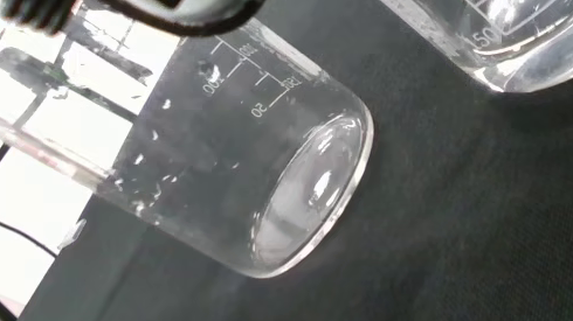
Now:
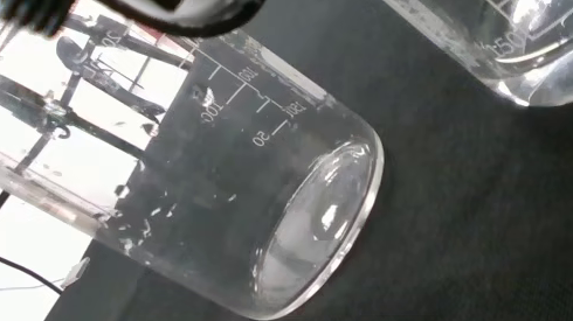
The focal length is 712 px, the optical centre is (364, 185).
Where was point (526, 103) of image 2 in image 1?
[501, 89]
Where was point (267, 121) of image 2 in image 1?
[265, 94]
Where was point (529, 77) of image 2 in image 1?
[503, 67]
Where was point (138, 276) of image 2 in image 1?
[137, 237]
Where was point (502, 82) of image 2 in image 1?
[479, 70]
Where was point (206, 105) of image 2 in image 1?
[211, 80]
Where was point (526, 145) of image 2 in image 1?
[500, 123]
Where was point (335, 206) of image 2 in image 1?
[328, 173]
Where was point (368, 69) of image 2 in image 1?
[360, 46]
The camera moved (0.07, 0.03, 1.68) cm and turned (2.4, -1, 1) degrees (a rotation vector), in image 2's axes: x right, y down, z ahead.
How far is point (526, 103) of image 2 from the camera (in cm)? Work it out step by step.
In image 1: (501, 89)
Lens distortion: small
Corrected for the turn = (501, 89) rotated by (-2.4, 1, -1) degrees = (512, 116)
Shift in x = 512 − 526 = -14 px
Pixels from centre = 512 − 364 = 148 px
Depth = (focal length × move right − pixels from centre × move ahead) / shift = (712 × 0.07 − 148 × 1.68) / (-14) = (49.84 − 248.64) / (-14) = -198.8 / (-14) = 14.2 cm
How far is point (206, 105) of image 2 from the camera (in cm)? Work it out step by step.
In image 1: (211, 80)
Lens distortion: small
Corrected for the turn = (211, 80) rotated by (-2.4, 1, -1) degrees = (223, 113)
Shift in x = 223 − 206 = 17 px
Pixels from centre = 223 − 364 = -141 px
Depth = (focal length × move right − pixels from centre × move ahead) / shift = (712 × 0.07 − (-141) × 1.68) / 17 = (49.84 − (-236.88)) / 17 = 286.72 / 17 = 16.9 cm
